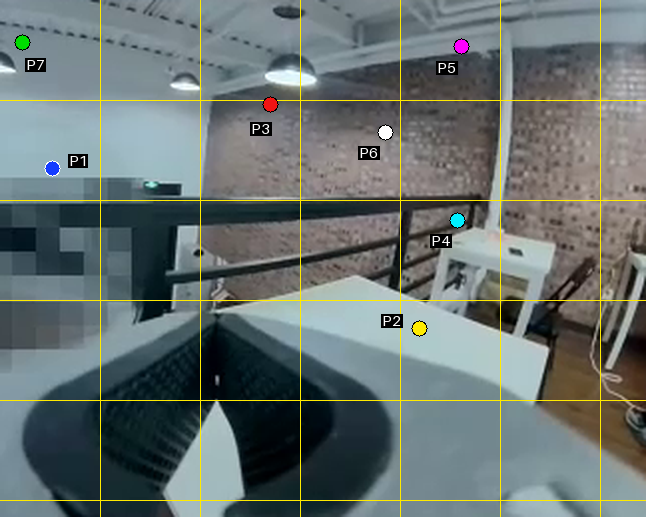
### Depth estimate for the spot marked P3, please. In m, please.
4.30 metres

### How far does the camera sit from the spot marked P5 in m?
2.52 metres

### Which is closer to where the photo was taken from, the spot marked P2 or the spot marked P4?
the spot marked P2

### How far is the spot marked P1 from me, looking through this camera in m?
3.35 metres

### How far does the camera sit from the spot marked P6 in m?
3.29 metres

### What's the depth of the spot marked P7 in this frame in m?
2.13 metres

